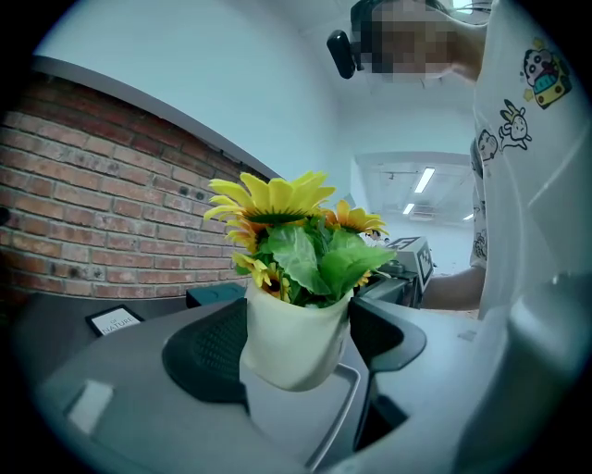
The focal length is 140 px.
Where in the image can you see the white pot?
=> column 293, row 337
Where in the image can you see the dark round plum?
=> I don't see any dark round plum in this image.
